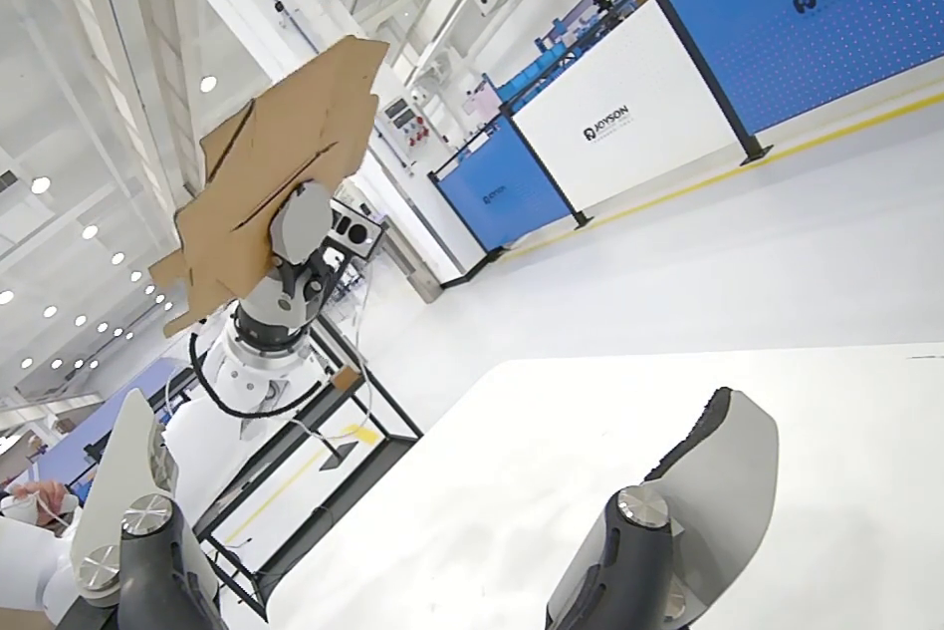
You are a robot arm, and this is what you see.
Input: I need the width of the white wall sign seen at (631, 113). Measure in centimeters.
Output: 102.2 centimeters
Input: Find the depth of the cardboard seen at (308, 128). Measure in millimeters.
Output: 266 millimeters
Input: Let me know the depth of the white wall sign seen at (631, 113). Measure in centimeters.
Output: 267.9 centimeters
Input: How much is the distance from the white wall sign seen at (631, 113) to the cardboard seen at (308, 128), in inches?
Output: 119.7 inches
